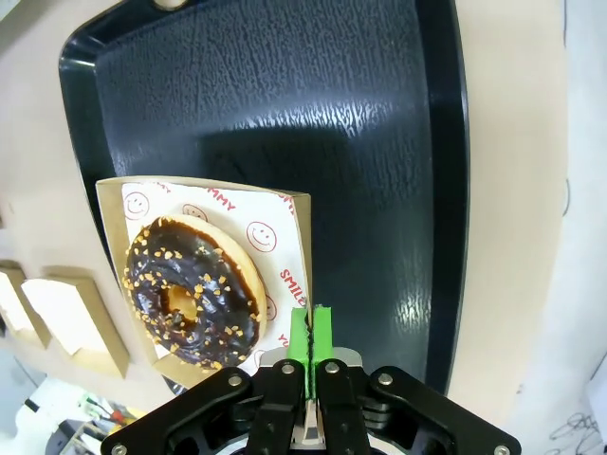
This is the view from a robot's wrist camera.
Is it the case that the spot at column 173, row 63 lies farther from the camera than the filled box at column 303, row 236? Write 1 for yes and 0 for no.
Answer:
1
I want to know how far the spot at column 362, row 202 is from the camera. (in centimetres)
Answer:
22.3 cm
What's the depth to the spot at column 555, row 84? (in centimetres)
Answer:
16.3 cm
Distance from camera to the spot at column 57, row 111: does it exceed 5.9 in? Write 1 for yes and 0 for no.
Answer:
1
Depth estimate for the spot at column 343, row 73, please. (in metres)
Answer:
0.191 m
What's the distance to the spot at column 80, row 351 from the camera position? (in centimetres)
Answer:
40.3 cm
